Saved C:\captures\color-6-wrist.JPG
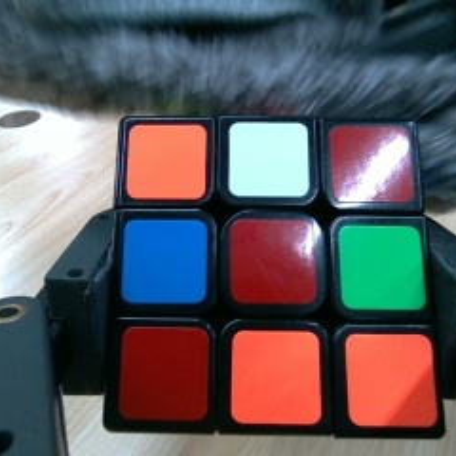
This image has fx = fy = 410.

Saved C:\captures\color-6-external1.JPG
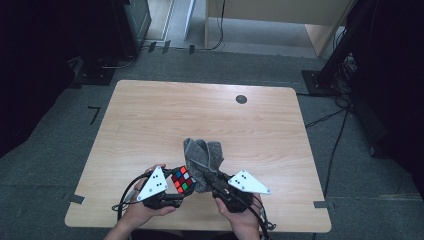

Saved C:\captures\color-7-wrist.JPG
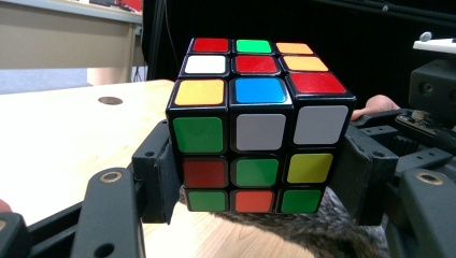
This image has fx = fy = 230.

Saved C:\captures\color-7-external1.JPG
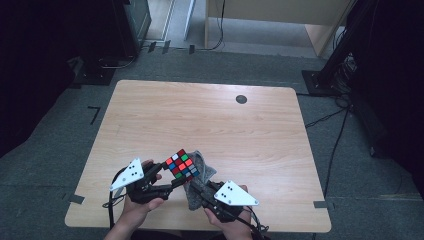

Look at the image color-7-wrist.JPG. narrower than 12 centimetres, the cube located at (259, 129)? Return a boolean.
true
